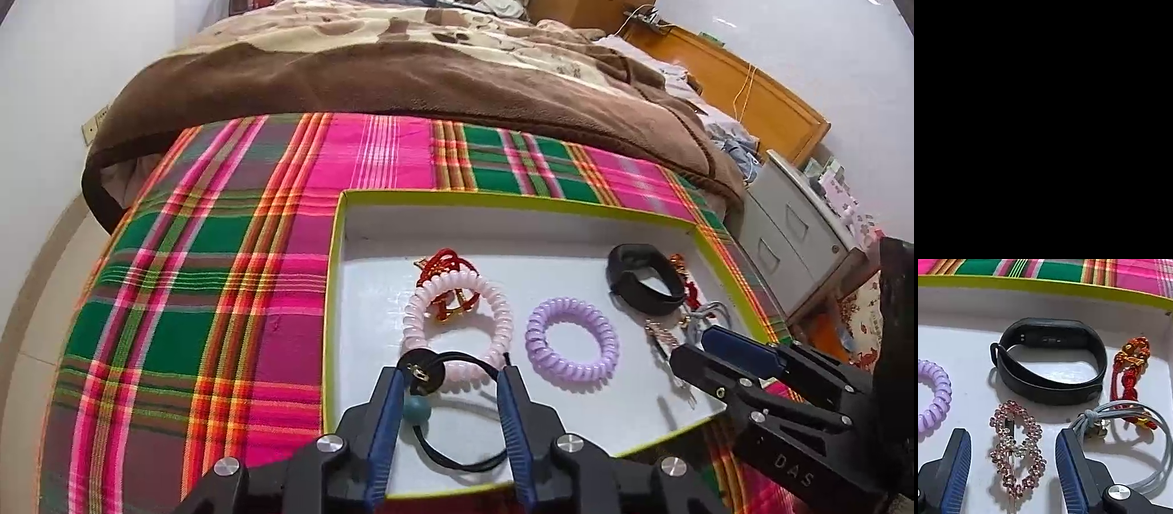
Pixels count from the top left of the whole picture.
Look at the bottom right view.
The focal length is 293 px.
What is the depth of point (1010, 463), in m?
0.135
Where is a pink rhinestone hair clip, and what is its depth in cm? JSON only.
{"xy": [1018, 454], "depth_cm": 13.8}
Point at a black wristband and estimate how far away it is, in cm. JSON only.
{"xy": [1051, 367], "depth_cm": 17.6}
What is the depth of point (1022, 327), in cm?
17.5
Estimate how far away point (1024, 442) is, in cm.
14.0
